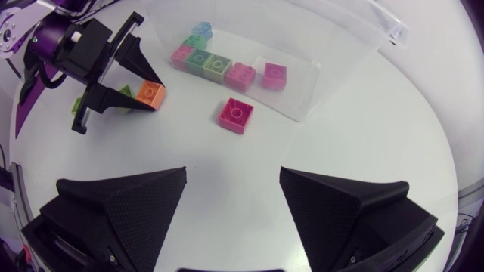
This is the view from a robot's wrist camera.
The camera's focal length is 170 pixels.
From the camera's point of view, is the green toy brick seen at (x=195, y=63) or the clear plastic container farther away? the green toy brick
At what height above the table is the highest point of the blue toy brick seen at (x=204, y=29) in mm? 98 millimetres
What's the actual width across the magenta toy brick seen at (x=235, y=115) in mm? 33 millimetres
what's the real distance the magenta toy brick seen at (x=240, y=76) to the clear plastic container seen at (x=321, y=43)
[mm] 115 millimetres
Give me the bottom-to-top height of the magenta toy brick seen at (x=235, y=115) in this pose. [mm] 20 millimetres
